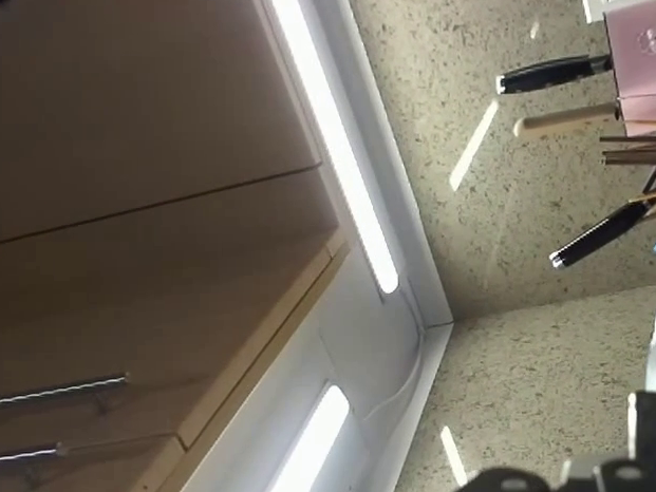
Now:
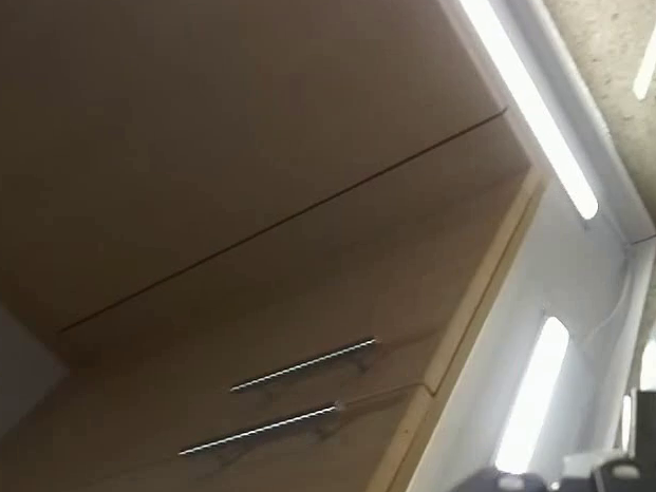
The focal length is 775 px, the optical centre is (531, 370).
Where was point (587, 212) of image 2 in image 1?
[387, 286]
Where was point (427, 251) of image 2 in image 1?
[206, 293]
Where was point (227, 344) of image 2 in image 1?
out of view
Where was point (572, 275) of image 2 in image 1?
[363, 346]
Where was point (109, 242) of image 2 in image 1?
out of view
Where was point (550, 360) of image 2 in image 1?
[326, 430]
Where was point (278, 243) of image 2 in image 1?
[21, 256]
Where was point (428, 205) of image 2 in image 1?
[215, 245]
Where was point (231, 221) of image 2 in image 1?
out of view
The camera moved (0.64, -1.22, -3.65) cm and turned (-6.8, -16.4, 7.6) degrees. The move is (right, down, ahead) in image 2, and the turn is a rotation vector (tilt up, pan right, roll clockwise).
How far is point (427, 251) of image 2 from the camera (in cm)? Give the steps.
Match in image 1: (206, 293)
Lens distortion: small
With the camera's turn undone = (206, 293) rotated by (6.8, 16.4, -7.6) degrees = (429, 235)
Shift in y = 235 - 251 = -16 px
Pixels from centre = 235 - 370 = -135 px
Depth = (focal length · move down - pixels from centre · move ahead) / shift = (775 · (-1.22) - (-135) · (-3.65)) / (-16) = (-945.5 - 492.75) / (-16) = -1438.25 / (-16) = 89.9 cm
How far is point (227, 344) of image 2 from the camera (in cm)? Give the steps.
Match in image 1: out of view, so can't triangulate
Estimated depth ≈ 100.6 cm
